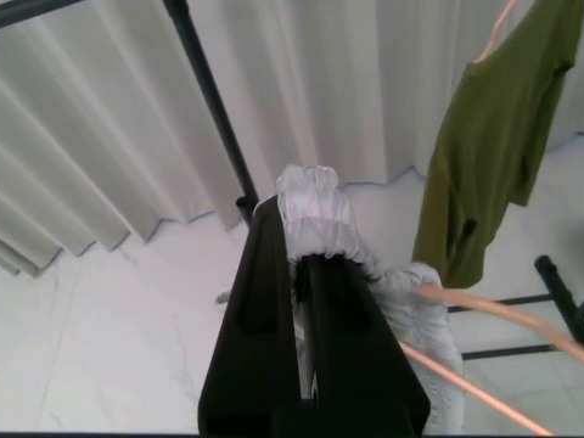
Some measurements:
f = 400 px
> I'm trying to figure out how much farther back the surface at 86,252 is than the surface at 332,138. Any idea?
Subtracting the depth of the surface at 332,138 from that of the surface at 86,252 gives 0.28 meters.
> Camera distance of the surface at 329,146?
From the lens, the surface at 329,146 is about 1.36 meters away.
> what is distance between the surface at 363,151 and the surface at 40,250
From the surface at 363,151 to the surface at 40,250 it is 1.37 meters.
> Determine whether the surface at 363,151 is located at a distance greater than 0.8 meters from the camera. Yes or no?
Yes.
